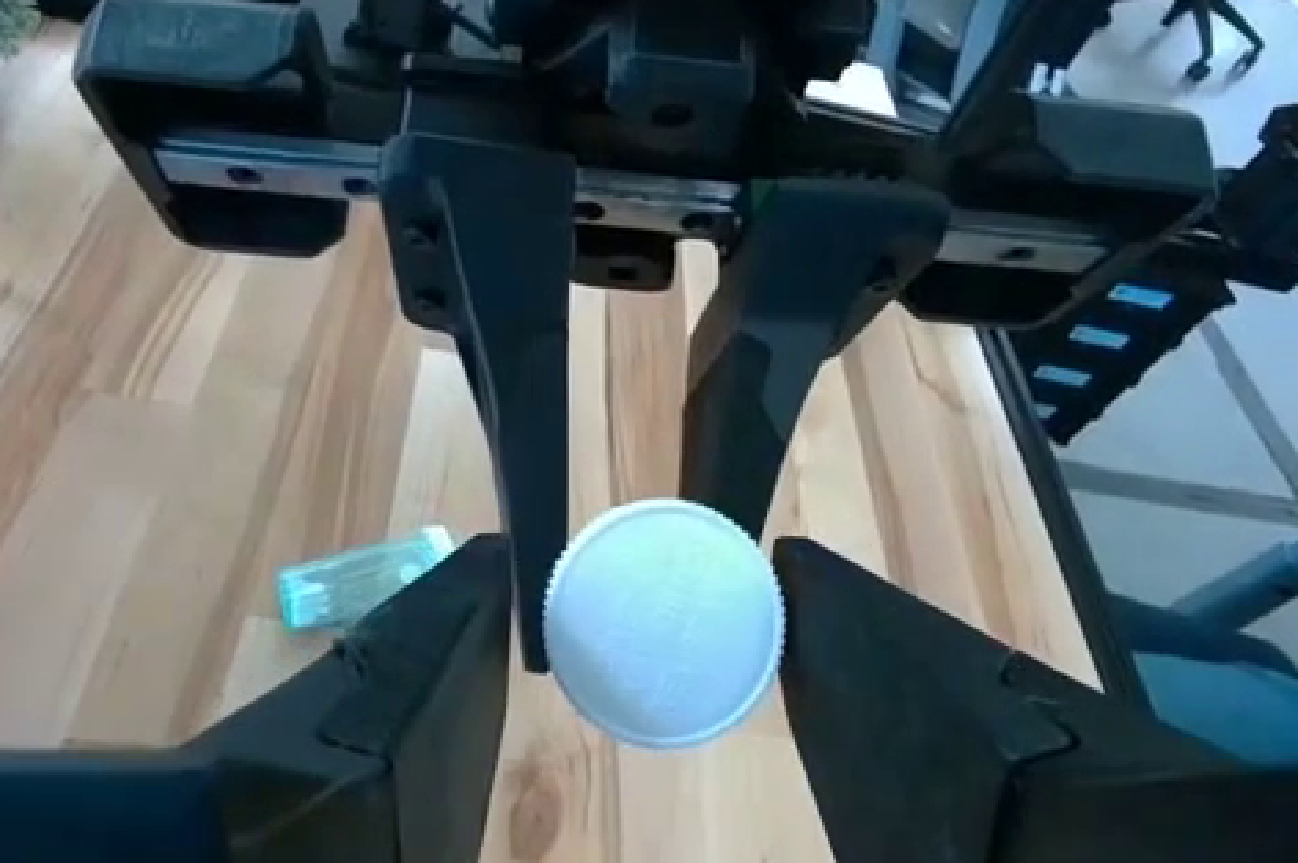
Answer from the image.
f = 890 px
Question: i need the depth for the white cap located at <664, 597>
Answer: Roughly 9.3 centimetres

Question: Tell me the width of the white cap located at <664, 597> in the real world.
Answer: Roughly 2.5 centimetres

